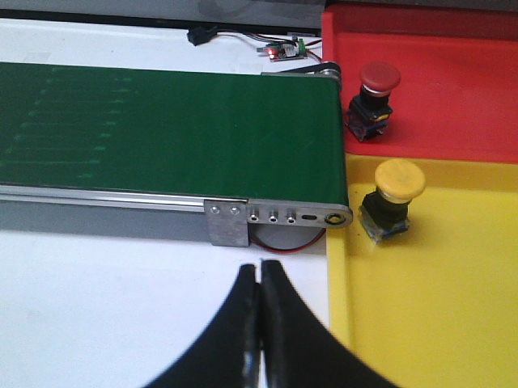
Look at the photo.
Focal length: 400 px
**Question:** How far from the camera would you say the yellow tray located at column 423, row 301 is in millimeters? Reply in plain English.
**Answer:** About 325 mm.

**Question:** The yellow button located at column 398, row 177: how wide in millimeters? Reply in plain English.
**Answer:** That'd be about 36 mm.

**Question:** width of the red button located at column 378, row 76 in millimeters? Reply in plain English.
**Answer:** I'd estimate 37 mm.

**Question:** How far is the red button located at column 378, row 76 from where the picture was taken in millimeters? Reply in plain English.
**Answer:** 375 mm from the camera.

